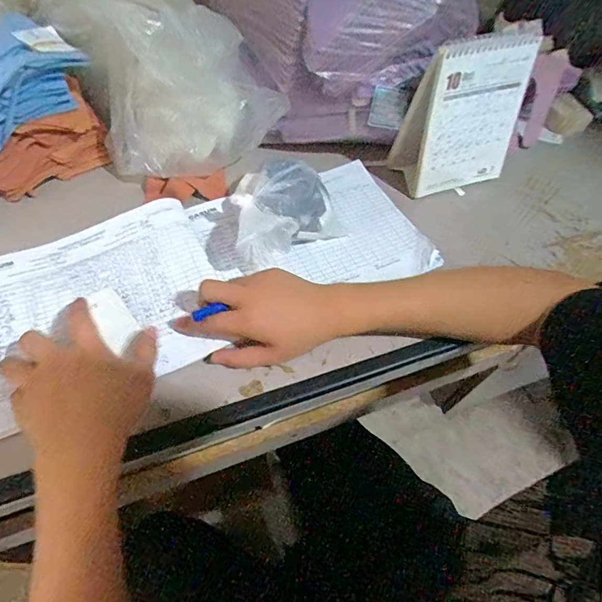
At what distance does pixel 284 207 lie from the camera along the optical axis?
18.19 inches

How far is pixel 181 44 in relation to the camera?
1.411 feet

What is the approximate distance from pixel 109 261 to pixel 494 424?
116.9 centimetres

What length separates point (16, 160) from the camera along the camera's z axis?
0.500 meters

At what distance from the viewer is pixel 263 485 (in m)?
0.647

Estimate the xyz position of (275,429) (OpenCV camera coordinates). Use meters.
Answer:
(-0.031, 0.154, 0.492)

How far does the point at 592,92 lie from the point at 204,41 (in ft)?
2.605

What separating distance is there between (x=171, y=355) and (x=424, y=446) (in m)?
1.040

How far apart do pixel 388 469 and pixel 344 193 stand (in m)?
0.447

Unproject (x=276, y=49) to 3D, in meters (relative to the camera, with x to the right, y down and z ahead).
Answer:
(-0.032, -0.326, 0.532)

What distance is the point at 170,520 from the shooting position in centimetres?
58.5

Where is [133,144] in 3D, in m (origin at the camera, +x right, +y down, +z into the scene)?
(-0.207, -0.194, 0.508)

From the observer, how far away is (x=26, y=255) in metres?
0.467

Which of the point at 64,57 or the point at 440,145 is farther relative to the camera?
the point at 440,145

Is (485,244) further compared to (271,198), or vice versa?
(485,244)

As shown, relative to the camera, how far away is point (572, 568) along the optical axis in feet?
0.797

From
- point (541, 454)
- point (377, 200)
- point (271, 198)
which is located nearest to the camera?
point (271, 198)

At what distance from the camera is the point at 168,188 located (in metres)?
0.544

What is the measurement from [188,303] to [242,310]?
0.274ft

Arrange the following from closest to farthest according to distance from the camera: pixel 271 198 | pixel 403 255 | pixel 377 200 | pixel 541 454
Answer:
pixel 271 198 → pixel 403 255 → pixel 377 200 → pixel 541 454

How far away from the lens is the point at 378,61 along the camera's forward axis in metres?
0.547

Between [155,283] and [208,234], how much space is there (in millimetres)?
96

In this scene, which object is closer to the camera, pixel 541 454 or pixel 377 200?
pixel 377 200
